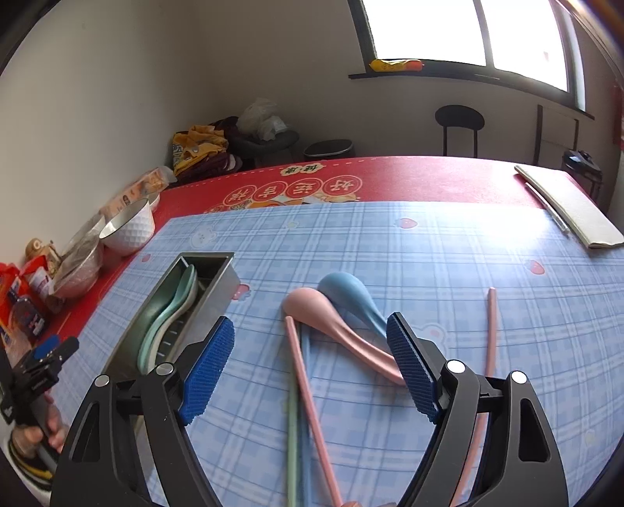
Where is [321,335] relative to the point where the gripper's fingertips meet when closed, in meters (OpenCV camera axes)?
(0.011, 0.030, 0.074)

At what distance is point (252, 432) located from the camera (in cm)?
14.7

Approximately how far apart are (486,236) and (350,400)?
246 millimetres

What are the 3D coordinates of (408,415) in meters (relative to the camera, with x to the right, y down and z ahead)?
(0.071, 0.111, 0.133)

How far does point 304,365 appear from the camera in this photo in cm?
17.5

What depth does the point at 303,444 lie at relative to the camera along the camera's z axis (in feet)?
0.439

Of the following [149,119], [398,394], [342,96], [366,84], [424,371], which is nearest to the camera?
[424,371]

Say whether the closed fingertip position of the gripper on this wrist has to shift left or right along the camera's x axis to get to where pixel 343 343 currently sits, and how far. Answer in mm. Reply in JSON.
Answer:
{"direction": "right", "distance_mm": 28}

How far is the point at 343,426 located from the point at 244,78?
1.413m

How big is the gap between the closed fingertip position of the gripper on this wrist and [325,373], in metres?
0.072

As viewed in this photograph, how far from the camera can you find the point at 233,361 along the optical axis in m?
0.200

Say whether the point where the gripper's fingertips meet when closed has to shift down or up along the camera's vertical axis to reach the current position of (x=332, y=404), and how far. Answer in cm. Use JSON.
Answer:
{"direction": "down", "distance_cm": 7.1}

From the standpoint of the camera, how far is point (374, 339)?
188mm

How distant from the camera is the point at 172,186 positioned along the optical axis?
76.5cm

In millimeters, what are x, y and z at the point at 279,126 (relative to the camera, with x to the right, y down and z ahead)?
(-125, -578, 933)

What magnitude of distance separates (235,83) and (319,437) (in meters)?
1.439

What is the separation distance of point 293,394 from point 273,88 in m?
1.296

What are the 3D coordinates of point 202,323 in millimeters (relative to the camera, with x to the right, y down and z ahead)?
(-100, 61, 209)

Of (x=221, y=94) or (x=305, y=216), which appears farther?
(x=221, y=94)

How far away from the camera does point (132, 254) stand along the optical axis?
16.58 inches

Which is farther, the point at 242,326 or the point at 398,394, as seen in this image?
the point at 242,326

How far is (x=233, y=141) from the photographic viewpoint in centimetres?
92.2

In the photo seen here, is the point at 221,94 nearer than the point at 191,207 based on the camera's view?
No

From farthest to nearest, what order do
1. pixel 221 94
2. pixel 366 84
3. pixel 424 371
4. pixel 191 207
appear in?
pixel 221 94, pixel 366 84, pixel 191 207, pixel 424 371

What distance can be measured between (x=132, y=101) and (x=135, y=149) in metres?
0.225

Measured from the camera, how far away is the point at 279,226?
351 millimetres

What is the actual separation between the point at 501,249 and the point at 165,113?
1.242 metres
